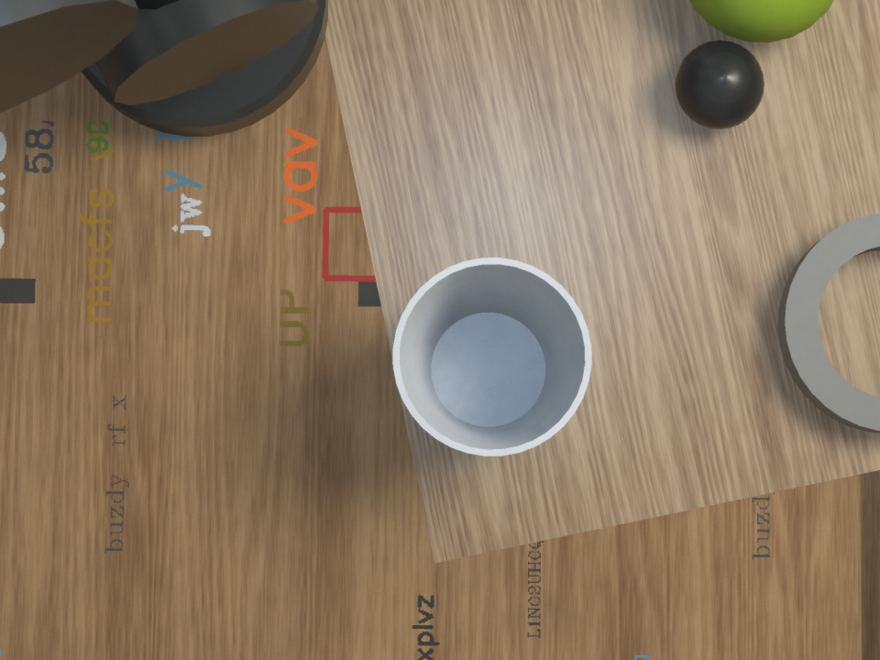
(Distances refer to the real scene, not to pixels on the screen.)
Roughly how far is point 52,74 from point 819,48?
1.676 ft

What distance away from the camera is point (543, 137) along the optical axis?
3.753 ft

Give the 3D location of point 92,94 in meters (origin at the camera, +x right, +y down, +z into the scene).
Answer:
(-0.176, -0.119, 1.147)

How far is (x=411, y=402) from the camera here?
3.367 feet

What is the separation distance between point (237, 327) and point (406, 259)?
91 millimetres

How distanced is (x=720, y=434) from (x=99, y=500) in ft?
1.025

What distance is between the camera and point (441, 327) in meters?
1.117

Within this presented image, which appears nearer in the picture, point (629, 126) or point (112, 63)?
point (112, 63)

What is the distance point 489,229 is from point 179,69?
0.669 ft

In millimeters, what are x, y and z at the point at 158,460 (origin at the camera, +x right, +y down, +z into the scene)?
(-141, 65, 1133)

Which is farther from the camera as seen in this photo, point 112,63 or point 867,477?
point 867,477

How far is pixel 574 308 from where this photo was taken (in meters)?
1.029

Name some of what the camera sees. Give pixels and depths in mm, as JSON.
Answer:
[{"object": "cup", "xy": [492, 357], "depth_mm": 1132}]

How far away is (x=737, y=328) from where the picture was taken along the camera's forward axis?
1.136m

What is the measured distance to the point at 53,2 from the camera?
68.3 centimetres

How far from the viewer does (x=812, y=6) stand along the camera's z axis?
109.0cm

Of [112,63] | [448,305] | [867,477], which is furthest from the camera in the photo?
[867,477]

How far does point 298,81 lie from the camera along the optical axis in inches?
44.38
